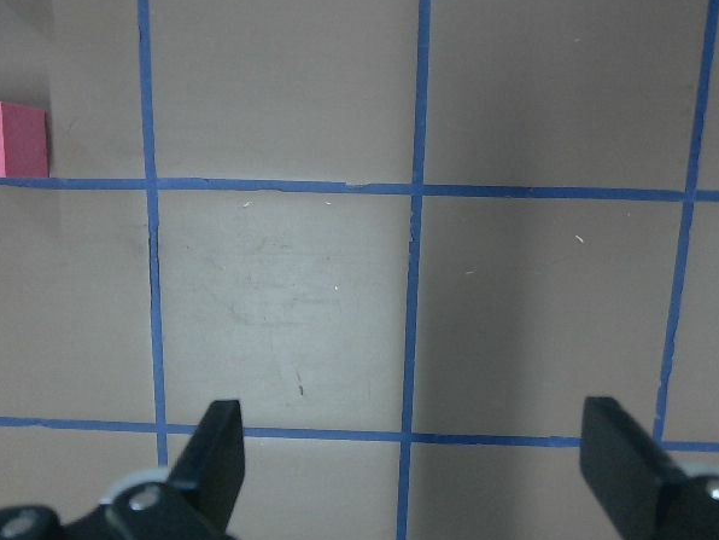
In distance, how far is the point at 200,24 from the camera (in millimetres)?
484

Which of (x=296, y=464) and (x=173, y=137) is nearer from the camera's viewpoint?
(x=173, y=137)

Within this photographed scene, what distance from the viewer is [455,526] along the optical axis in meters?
0.560

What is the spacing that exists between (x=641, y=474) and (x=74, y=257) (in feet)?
1.737

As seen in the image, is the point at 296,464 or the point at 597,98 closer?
the point at 597,98

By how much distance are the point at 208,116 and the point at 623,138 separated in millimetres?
362

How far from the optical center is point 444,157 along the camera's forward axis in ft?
1.624

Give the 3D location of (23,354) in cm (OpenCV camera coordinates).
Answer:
(-32.4, 8.2, 54.9)

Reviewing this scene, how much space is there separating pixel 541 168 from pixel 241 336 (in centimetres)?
31.3

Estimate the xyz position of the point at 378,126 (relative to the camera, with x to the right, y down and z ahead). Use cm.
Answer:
(1.6, -12.5, 49.3)

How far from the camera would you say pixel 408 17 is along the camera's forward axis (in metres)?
0.475

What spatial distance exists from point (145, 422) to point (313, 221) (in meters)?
0.259

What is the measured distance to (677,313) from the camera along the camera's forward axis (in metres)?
0.511

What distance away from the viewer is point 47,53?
495mm

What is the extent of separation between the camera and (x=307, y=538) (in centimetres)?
57.0

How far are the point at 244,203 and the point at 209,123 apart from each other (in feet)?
0.247

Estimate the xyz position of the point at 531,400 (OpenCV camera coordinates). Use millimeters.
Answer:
(163, 124, 533)

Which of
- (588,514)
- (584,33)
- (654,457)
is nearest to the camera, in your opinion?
(654,457)

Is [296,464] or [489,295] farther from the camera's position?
[296,464]

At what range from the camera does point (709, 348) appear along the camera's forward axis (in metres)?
0.516

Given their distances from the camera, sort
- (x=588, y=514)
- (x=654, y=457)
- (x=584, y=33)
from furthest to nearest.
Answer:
1. (x=588, y=514)
2. (x=584, y=33)
3. (x=654, y=457)

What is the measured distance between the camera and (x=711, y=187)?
0.489 meters

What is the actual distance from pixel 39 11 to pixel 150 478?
1.452 feet
